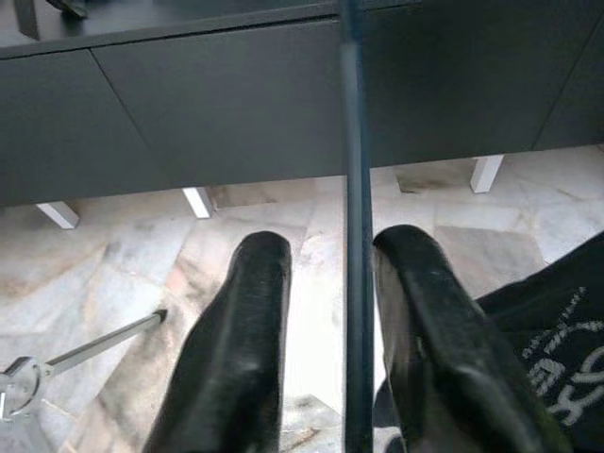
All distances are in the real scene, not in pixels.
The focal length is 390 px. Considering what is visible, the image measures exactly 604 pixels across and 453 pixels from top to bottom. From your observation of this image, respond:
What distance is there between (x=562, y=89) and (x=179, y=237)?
34.91 inches

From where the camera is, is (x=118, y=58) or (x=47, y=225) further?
(x=47, y=225)

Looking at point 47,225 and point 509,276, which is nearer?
point 509,276

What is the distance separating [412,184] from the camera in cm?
101.7

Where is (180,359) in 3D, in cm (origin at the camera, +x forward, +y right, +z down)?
(6.4, -2.1, 2.3)

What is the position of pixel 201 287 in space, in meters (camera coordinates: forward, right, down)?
(0.911, -0.252, 0.150)

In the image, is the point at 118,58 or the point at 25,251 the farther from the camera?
the point at 25,251

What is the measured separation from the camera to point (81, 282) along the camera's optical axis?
3.138 feet

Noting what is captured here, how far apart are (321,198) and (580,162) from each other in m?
0.678

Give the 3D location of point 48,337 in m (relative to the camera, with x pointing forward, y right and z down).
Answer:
(0.882, -0.603, 0.263)

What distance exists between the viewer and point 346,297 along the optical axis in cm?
7.8

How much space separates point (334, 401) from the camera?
2.406 ft

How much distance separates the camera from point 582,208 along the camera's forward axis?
0.913 meters

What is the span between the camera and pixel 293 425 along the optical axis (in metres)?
0.719

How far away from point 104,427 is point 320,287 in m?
0.524

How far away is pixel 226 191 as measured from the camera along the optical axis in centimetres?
107.0

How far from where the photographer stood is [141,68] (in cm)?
57.1

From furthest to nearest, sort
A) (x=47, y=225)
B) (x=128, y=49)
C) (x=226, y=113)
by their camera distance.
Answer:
(x=47, y=225), (x=226, y=113), (x=128, y=49)

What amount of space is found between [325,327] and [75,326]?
1.931 ft

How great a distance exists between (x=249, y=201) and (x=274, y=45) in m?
0.545

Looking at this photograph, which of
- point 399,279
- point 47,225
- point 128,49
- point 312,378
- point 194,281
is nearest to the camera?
point 399,279

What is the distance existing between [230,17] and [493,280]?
2.398 feet

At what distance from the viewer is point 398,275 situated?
0.081 m
